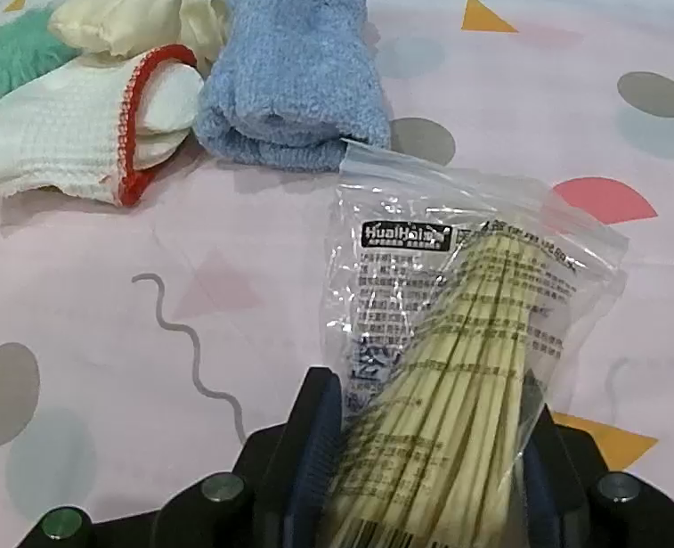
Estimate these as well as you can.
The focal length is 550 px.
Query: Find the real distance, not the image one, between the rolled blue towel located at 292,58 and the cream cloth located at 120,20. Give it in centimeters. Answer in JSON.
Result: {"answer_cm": 7.1}
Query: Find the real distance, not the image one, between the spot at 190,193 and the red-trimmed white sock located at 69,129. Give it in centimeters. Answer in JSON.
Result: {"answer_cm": 5.0}
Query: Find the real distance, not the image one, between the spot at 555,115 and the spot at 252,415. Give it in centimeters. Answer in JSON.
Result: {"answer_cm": 14.4}
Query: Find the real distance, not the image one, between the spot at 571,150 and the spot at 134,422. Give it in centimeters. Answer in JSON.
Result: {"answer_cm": 15.8}
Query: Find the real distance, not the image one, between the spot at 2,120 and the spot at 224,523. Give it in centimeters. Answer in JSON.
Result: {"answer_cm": 17.3}
